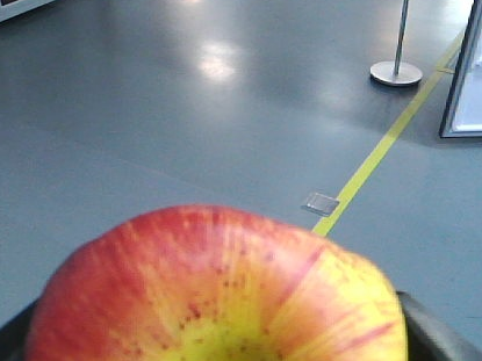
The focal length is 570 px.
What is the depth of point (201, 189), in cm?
223.1
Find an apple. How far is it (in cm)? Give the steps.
Position in the image: (213, 345)
Edge pixels: (26, 344), (405, 344)
Apparent span = 405 - 26 = 379 px
Real span ≈ 5.9 cm
Depth = focal length × real span / apparent span = 570 × 5.9 / 379 = 8.9 cm
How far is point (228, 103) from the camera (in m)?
2.825
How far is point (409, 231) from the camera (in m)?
2.030
